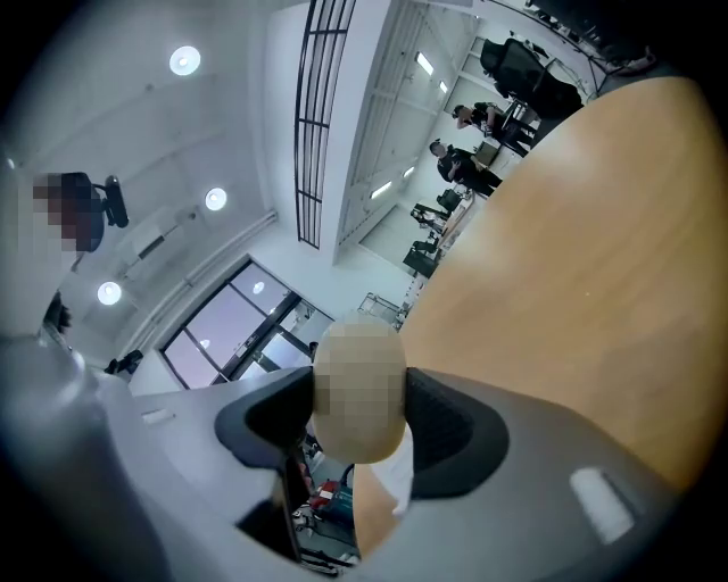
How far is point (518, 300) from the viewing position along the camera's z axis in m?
0.20

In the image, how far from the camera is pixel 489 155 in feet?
10.38

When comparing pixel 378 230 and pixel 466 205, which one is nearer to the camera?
pixel 466 205

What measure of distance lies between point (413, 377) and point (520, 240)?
34.9cm

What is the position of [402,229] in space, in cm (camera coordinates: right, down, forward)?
(120.9, -181.6, 511.4)

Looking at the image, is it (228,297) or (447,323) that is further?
(228,297)

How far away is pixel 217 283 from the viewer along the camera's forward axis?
3298 mm

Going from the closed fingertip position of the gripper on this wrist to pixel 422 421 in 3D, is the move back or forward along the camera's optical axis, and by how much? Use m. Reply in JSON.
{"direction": "back", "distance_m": 0.039}

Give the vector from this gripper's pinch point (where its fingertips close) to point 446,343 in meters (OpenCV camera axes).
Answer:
(0.185, 0.069, 0.231)

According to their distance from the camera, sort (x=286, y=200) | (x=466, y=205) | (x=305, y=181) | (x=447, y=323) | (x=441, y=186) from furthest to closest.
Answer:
1. (x=441, y=186)
2. (x=286, y=200)
3. (x=305, y=181)
4. (x=466, y=205)
5. (x=447, y=323)

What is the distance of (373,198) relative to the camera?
380.7 centimetres

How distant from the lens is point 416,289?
3971 mm

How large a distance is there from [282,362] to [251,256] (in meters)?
2.57

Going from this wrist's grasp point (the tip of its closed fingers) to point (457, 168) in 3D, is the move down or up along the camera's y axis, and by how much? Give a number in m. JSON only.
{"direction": "up", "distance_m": 1.728}

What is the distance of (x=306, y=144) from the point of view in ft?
7.77

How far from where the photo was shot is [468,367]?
0.756ft

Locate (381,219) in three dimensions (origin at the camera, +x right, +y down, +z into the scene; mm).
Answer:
(574, -2106, 5132)

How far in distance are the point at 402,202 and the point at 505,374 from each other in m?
6.12

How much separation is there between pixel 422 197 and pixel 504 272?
5987mm

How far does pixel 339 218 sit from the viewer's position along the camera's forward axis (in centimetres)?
317.9

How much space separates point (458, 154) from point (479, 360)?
9.450ft

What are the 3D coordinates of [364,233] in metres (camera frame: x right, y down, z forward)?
(0.037, -1.506, 4.677)

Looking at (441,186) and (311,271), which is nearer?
(311,271)

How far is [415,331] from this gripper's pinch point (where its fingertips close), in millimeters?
537

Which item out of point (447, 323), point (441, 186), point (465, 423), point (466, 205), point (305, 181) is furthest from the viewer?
point (441, 186)

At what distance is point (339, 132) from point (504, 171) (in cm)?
336.4

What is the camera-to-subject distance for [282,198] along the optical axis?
354.0cm
